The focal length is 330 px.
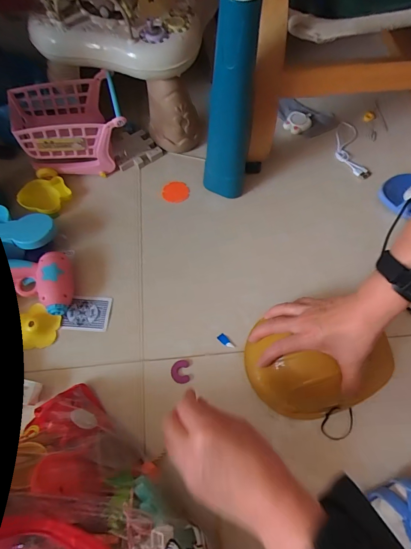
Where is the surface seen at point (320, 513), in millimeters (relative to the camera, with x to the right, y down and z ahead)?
(89, 185, 259)

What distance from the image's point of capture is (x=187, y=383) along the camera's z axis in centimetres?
48.9

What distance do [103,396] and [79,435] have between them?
107 millimetres

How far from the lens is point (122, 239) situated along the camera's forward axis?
1.930 ft

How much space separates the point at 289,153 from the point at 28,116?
484 millimetres

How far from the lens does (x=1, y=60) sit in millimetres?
589

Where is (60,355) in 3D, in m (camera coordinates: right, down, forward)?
(-0.220, 0.122, 0.505)

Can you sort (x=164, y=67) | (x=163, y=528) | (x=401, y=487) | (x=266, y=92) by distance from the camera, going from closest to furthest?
(x=163, y=528) < (x=401, y=487) < (x=266, y=92) < (x=164, y=67)

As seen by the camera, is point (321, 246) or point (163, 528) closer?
point (163, 528)

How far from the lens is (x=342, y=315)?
39.9 centimetres

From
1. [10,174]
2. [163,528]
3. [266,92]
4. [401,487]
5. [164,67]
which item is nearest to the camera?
[163,528]

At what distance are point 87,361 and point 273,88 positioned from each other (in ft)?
1.572

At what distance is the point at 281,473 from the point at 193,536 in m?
0.114

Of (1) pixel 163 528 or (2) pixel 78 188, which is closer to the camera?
(1) pixel 163 528

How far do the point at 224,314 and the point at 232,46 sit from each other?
14.07 inches

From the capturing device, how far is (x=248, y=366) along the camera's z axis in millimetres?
487

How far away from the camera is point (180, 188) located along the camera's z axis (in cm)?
63.7

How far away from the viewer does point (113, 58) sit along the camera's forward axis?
532mm

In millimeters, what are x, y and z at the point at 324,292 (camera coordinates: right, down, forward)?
(196, 29, 550)

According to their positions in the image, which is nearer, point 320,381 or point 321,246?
point 320,381

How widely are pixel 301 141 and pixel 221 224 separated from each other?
25.4 centimetres

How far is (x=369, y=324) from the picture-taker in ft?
1.257

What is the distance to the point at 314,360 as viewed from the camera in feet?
1.442
